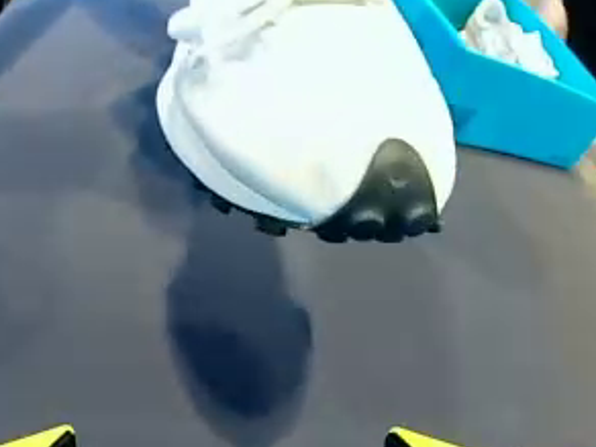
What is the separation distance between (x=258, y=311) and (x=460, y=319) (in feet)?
0.645

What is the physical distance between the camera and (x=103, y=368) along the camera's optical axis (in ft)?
0.951

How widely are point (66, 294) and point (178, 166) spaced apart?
17.2cm

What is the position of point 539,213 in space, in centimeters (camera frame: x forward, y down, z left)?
(51.6, -2.3, -32.7)

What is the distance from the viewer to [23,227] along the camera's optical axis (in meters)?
0.343

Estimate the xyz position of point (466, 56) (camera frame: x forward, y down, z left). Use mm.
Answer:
(434, -190, -193)

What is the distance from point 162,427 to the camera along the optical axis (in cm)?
27.5

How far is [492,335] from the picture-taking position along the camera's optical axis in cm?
38.8

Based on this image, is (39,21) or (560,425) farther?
(39,21)

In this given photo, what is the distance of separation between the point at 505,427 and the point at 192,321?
0.985 feet

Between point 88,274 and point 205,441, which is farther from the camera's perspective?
point 88,274

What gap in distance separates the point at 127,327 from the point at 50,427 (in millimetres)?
102

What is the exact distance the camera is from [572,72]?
0.567 metres

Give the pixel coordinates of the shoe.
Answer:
[303, 84]

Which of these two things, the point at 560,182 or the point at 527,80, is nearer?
the point at 527,80

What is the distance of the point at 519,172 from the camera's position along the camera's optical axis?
55.5cm

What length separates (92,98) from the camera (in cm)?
46.0

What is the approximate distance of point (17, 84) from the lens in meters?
0.458
